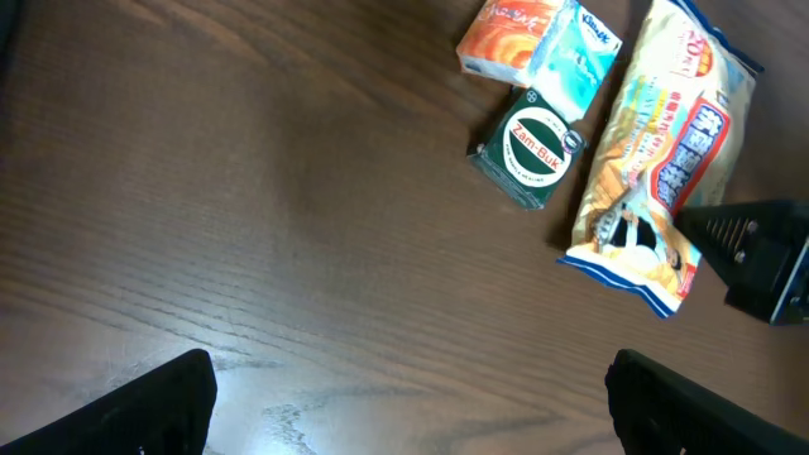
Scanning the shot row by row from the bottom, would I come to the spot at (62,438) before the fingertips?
Yes.
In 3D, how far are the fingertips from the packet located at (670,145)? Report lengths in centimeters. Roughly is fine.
Around 30 centimetres, I'd say.
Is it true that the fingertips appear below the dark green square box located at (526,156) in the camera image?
Yes.
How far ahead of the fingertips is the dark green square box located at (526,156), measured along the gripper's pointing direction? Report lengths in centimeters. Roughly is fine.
About 21 centimetres, forward only.
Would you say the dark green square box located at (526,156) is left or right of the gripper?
From what I can see, right.
